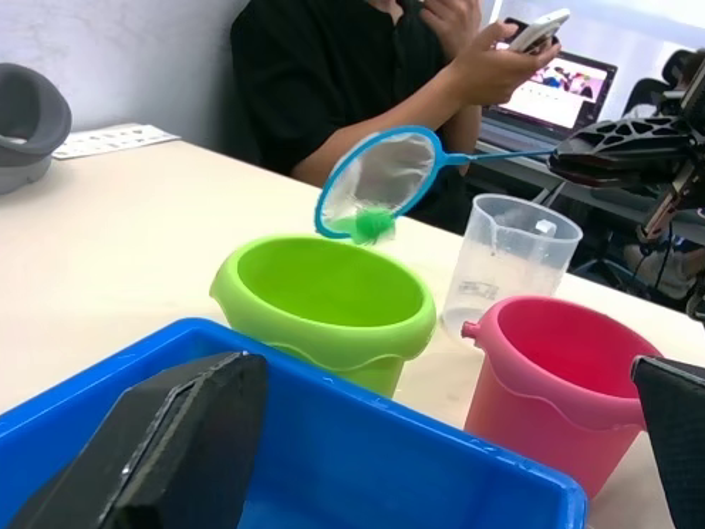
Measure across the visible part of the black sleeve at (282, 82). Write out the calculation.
Physical span ≈ 14.0 cm
Edges: (240, 96), (327, 68)
Span in pixels = √((327 − 240)² + (96 − 68)²) = 91 px
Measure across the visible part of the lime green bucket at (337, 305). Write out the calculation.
Physical span ≈ 11.2 cm
Edges: (228, 258), (425, 343)
Span in pixels = √((425 − 228)² + (343 − 258)²) = 215 px
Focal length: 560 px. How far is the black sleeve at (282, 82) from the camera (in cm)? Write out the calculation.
Distance from the camera = focal length × physical span ÷ span in pixels = 560 × 14.0 ÷ 91 = 86.2 cm
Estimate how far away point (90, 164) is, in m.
0.643
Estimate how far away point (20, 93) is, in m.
0.547
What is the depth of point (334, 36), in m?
0.873
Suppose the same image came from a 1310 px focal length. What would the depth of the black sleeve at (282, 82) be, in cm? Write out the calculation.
Distance from the camera = focal length × physical span ÷ span in pixels = 1310 × 14.0 ÷ 91 = 201.5 cm
